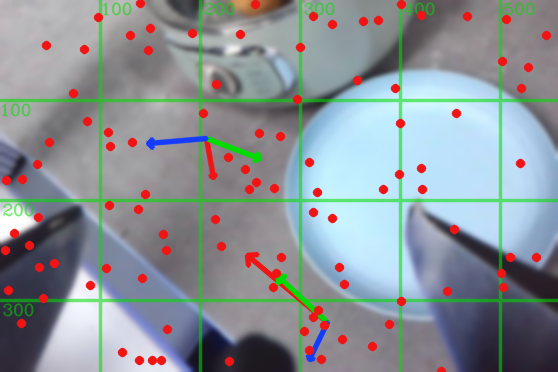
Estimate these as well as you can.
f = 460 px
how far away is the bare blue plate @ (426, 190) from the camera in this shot about 36.6 cm
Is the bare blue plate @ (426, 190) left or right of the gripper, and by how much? right by 14.2 cm
